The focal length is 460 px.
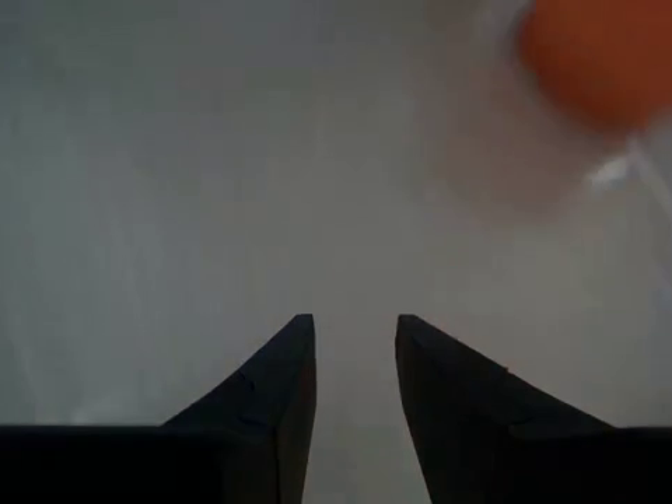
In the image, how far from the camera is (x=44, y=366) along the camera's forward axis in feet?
0.546

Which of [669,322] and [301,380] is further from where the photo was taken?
[669,322]

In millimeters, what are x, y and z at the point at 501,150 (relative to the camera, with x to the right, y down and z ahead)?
(92, -57, 257)

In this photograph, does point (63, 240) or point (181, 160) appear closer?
point (63, 240)

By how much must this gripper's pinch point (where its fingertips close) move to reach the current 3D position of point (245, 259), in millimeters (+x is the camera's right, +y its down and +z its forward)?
(-46, -15, 91)

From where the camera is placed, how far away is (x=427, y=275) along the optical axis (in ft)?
0.720

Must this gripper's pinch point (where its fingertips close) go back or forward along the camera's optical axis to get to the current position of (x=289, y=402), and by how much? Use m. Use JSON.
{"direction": "back", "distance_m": 0.046}

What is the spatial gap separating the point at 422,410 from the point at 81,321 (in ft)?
0.483

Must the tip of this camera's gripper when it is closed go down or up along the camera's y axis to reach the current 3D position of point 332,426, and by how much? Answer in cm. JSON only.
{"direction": "down", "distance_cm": 5.3}

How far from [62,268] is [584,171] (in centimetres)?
27.5

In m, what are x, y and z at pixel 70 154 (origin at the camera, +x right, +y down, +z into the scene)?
(-0.118, -0.043, 0.195)

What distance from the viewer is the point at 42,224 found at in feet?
0.599

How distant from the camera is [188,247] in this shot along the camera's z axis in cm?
19.5

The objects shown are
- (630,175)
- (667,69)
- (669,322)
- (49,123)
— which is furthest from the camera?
(630,175)

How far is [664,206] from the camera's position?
273 millimetres

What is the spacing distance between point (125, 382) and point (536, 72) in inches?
10.93

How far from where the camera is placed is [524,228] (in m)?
0.243

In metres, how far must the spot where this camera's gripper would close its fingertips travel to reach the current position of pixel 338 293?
0.096

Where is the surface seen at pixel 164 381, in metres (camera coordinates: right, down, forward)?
(-0.068, 0.051, 0.175)

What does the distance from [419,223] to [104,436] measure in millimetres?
205

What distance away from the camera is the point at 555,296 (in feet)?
0.766

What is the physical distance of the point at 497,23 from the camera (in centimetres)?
29.0

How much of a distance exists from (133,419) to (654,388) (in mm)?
243

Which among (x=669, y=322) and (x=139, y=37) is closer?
(x=139, y=37)

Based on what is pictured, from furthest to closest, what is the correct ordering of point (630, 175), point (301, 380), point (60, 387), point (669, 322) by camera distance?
point (630, 175), point (669, 322), point (60, 387), point (301, 380)

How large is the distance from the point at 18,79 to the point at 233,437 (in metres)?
0.234

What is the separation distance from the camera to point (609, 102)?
254mm
